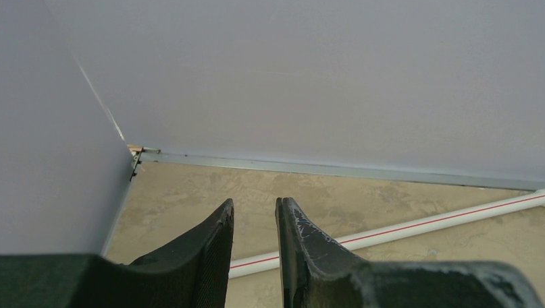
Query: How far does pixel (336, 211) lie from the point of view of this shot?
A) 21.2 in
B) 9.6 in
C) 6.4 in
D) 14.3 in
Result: A
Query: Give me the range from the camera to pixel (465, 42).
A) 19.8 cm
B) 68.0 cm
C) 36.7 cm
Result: C
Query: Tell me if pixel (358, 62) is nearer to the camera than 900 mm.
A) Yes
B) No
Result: A
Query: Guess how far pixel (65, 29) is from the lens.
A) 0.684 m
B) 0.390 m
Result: B
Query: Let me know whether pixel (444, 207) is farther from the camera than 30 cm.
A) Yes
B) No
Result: A
